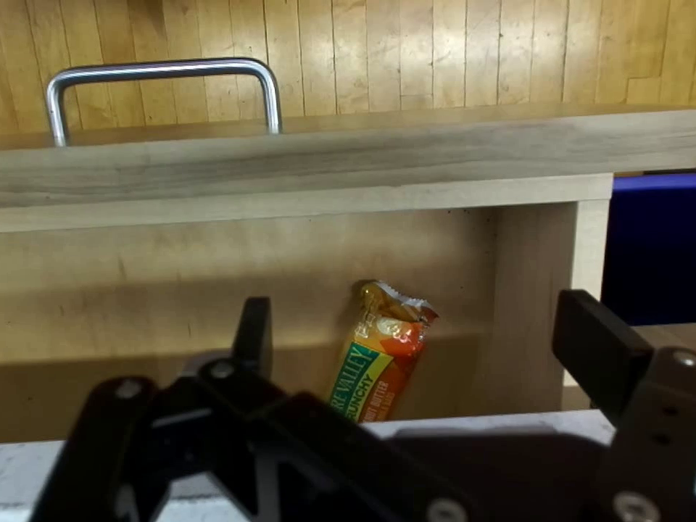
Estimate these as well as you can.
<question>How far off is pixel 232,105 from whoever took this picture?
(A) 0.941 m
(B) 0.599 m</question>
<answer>A</answer>
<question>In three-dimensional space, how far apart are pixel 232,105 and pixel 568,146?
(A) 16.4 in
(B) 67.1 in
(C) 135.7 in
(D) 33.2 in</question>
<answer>D</answer>
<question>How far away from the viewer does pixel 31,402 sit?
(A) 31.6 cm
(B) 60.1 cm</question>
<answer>A</answer>
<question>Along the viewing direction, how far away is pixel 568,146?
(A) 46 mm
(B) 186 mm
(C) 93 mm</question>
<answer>B</answer>
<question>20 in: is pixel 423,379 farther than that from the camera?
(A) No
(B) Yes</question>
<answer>A</answer>
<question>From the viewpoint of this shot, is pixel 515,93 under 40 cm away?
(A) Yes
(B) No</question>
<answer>B</answer>
